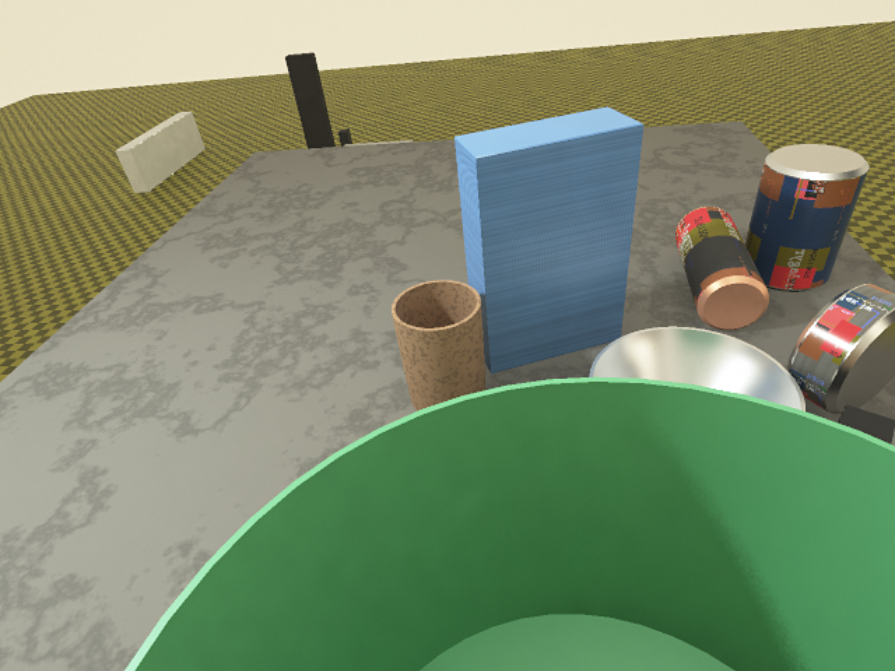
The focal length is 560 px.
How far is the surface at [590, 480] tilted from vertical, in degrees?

1

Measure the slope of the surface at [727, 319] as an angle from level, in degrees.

90

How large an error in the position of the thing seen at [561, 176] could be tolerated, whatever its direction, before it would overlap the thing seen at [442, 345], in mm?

8

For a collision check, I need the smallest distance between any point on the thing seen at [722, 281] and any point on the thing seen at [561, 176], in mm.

62

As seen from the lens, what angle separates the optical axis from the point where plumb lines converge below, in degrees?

53

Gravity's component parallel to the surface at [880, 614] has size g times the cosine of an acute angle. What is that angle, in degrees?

1

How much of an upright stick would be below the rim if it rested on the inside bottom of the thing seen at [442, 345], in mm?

77

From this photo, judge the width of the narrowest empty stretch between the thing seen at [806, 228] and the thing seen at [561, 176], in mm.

149

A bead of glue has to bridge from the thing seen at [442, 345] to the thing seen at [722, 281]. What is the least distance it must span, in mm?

185

